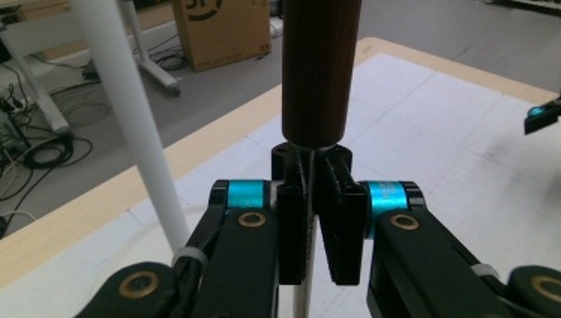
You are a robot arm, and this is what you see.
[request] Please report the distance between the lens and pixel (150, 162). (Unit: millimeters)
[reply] Its depth is about 198 mm.
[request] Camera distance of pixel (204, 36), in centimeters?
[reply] I'd estimate 184.4 cm.
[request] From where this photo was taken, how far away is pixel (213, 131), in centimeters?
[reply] Around 54.7 cm.
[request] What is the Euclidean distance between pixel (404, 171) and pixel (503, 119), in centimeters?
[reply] They're about 22.9 cm apart.
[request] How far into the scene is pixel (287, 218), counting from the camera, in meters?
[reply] Somewhere near 0.082 m.
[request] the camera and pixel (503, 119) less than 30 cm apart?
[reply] nope
